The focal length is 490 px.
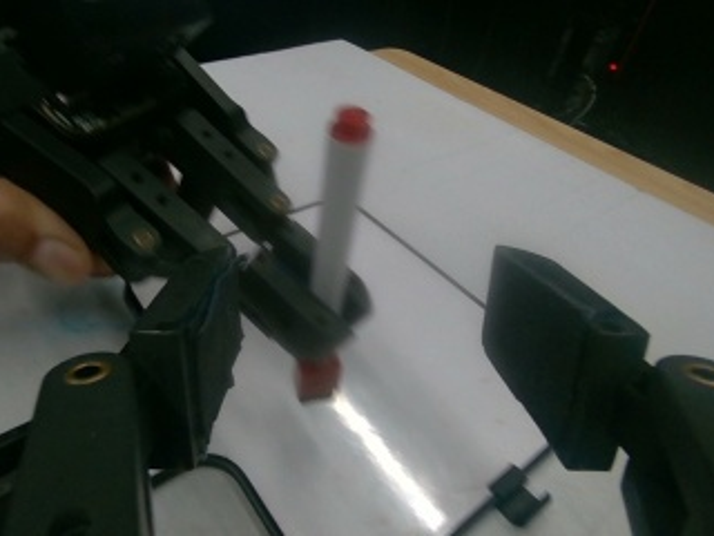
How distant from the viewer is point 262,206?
16.8 centimetres

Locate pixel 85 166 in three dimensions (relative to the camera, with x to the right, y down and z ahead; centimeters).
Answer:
(-8.2, -3.1, 14.2)

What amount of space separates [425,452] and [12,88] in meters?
0.201

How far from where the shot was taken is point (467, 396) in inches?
9.12

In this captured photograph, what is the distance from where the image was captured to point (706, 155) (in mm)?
1509

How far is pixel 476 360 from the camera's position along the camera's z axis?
0.249 m

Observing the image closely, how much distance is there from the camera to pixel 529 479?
0.207m

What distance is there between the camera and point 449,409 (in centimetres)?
22.5

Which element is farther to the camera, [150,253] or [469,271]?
[469,271]

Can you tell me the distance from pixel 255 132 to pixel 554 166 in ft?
1.022

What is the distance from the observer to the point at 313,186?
0.355m

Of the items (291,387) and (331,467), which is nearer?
(331,467)

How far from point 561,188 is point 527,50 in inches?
56.71

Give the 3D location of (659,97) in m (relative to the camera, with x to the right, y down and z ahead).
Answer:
(0.936, -0.531, 1.563)

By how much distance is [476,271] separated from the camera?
305 mm

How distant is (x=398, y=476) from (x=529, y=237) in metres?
0.202

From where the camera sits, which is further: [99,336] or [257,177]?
[99,336]
